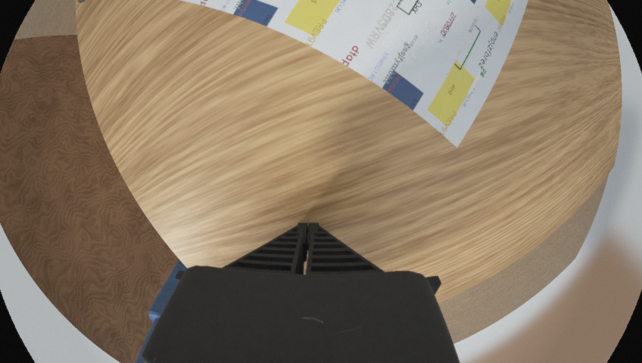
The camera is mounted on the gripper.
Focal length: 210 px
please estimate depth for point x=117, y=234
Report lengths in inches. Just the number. 10.7
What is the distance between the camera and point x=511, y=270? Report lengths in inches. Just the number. 61.2
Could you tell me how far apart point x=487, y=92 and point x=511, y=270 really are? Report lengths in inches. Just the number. 108.6
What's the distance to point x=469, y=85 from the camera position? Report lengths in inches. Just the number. 3.6
